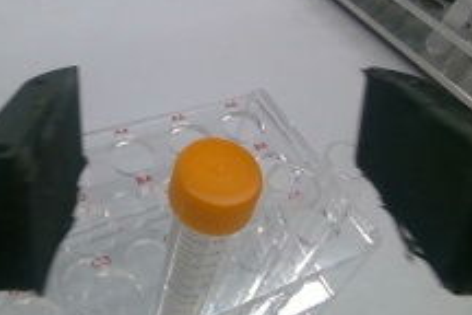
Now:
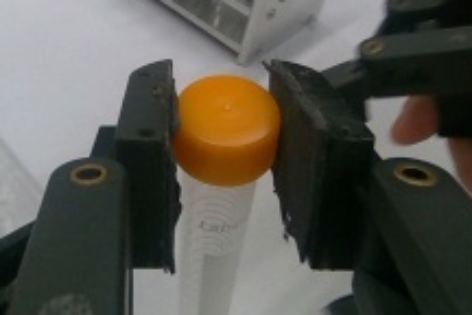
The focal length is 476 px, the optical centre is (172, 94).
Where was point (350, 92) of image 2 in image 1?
moved
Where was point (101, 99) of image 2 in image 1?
[337, 134]
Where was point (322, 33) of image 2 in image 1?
out of view
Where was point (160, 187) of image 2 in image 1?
on the gripper
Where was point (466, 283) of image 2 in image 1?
on the gripper
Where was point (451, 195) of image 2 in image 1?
on the gripper
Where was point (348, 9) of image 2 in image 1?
out of view
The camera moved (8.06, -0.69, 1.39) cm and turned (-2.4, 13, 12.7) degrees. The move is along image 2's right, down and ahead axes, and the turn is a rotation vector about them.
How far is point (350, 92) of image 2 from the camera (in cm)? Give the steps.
Match in image 1: it moved, so can't triangulate
Depth by eye ≈ 14.9 cm
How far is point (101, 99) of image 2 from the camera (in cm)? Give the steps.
Match in image 1: (337, 134)
Lens distortion: small
Without the rotation = (337, 134) rotated by (2.4, -13, -12.7) degrees = (226, 89)
Parallax in x = 226 - 101 = 125 px
Pixels from centre = 226 - 172 = 54 px
Depth = (focal length * move right - pixels from centre * move ahead) / parallax = (476 * 8.06 - 54 * 1.39) / 125 = (3836.56 - 75.06) / 125 = 3761.5 / 125 = 30.1 cm
